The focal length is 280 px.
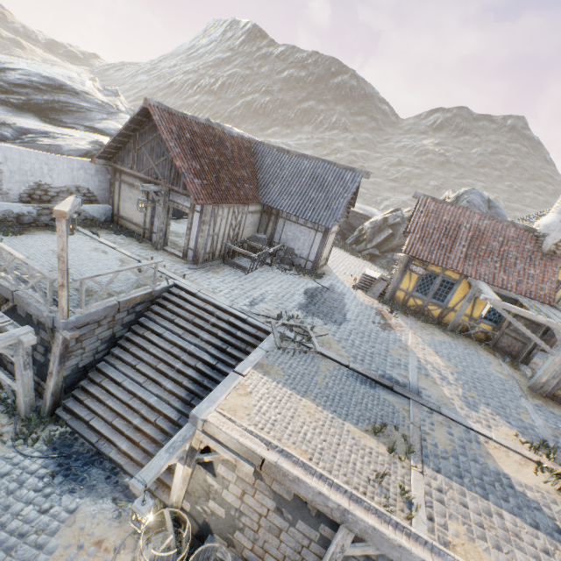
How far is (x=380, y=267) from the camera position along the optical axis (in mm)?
22312

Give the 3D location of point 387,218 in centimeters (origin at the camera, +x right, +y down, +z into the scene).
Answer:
(904, -520, 2361)

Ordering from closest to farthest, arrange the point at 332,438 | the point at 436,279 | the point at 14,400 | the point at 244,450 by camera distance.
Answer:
the point at 244,450 < the point at 332,438 < the point at 14,400 < the point at 436,279

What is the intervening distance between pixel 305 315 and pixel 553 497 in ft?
27.0

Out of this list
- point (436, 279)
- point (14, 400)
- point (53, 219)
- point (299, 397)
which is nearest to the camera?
point (299, 397)

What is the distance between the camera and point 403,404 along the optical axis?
826 centimetres

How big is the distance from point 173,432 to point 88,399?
2957 millimetres

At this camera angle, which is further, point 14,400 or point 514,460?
point 14,400

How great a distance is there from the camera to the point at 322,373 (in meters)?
8.49

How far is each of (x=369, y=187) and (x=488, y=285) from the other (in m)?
54.6

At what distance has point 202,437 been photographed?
6.05 meters

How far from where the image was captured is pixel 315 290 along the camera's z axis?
1422 cm

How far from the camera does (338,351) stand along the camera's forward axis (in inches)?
384

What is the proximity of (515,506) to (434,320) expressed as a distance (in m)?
9.39

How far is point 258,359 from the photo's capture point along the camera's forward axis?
27.0 feet

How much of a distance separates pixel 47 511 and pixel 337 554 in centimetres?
656

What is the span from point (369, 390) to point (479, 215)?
1172 centimetres

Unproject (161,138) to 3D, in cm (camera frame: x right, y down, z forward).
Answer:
(-492, -586, 1162)

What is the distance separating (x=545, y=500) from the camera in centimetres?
656

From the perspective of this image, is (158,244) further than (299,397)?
Yes

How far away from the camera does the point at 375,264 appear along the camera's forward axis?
2289cm

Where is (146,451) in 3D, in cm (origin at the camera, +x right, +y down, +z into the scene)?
(-373, 478, 782)
